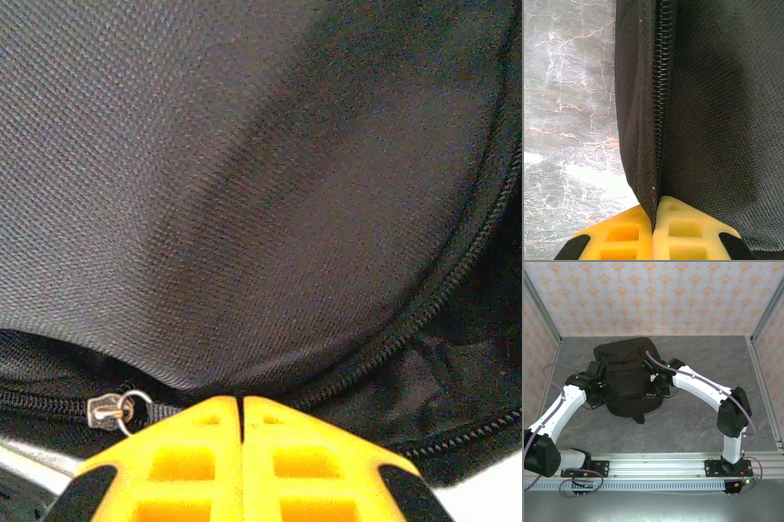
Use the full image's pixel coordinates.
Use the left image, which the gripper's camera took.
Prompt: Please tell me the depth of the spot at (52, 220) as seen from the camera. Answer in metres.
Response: 0.084 metres

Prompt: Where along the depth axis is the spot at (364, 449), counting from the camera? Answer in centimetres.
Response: 6.9 centimetres

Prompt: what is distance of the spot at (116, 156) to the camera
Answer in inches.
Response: 3.1 inches

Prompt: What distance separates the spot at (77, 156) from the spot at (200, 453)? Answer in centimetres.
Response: 5.8 centimetres

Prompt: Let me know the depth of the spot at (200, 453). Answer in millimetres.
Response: 71 millimetres

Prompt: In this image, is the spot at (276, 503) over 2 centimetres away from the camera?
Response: yes

